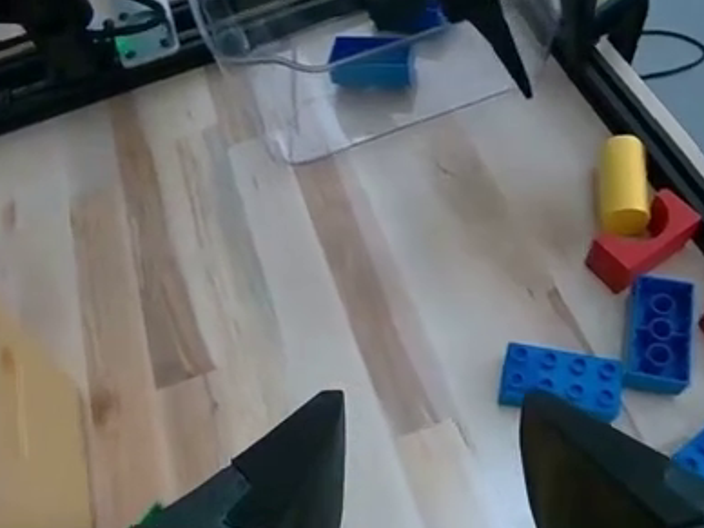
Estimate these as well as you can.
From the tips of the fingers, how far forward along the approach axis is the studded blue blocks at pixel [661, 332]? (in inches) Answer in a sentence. The forward distance from the fingertips along the gripper's pointing direction to the studded blue blocks at pixel [661, 332] is 8.4 inches.
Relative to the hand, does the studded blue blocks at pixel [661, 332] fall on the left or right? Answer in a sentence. To line up with the studded blue blocks at pixel [661, 332], the gripper must shift right.
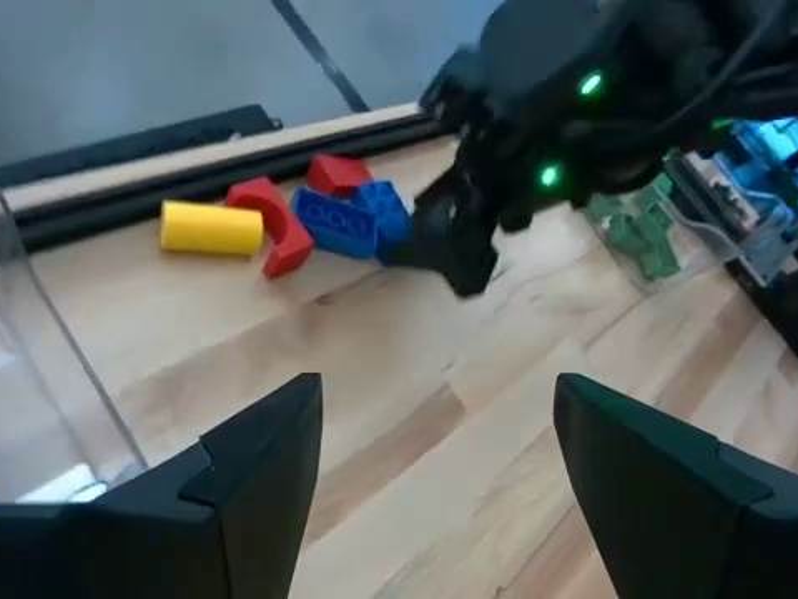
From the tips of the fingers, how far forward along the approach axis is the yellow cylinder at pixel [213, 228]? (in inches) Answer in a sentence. The forward distance from the fingertips along the gripper's pointing direction to the yellow cylinder at pixel [213, 228] is 9.4 inches.
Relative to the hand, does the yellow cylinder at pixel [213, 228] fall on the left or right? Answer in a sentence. To line up with the yellow cylinder at pixel [213, 228], the gripper must shift left.
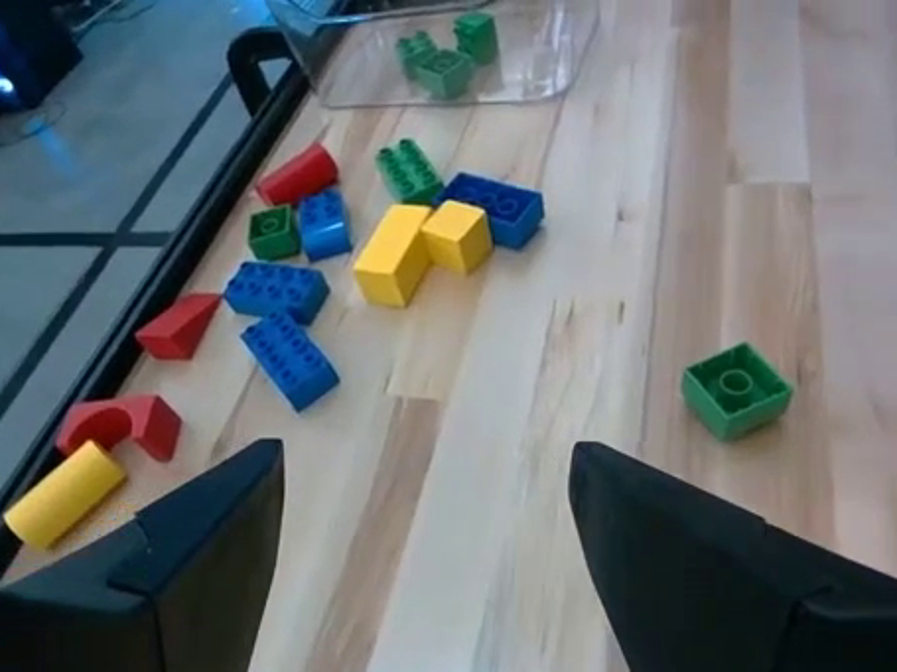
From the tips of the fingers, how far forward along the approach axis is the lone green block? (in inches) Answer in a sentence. The forward distance from the fingertips along the gripper's pointing direction to the lone green block is 6.7 inches.
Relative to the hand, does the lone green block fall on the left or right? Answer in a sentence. To line up with the lone green block, the gripper must shift right.
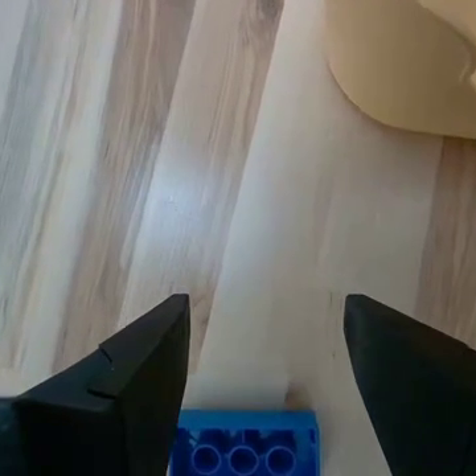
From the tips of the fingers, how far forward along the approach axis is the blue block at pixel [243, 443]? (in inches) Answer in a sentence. The forward distance from the fingertips along the gripper's pointing direction to the blue block at pixel [243, 443] is 1.9 inches.
